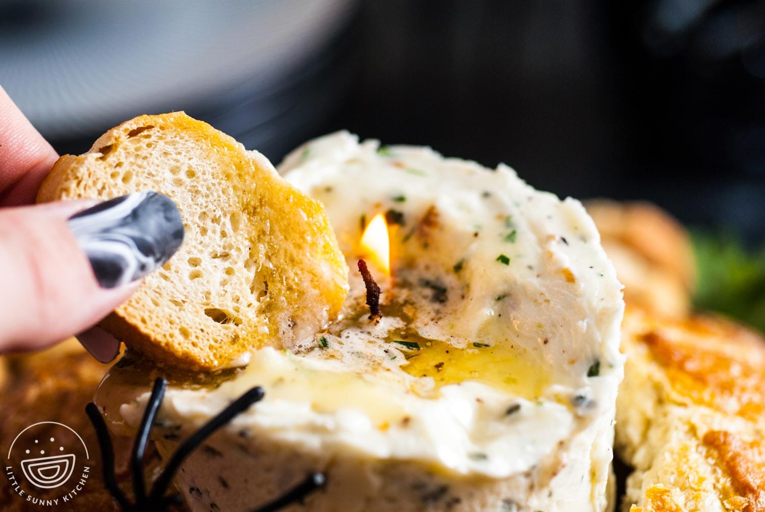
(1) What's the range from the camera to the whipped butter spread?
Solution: Depth: 168 millimetres.
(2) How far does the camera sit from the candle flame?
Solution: I'd say 177 millimetres.
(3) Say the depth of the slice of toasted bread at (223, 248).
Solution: The slice of toasted bread at (223, 248) sits about 161 millimetres away.
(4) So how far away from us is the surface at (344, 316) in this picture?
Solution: It's roughly 170 millimetres from the lens.
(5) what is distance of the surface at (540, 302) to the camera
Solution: 164 millimetres.
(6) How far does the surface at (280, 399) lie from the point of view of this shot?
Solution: Roughly 148 millimetres.
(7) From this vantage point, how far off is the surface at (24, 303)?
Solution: 134 millimetres from the camera.
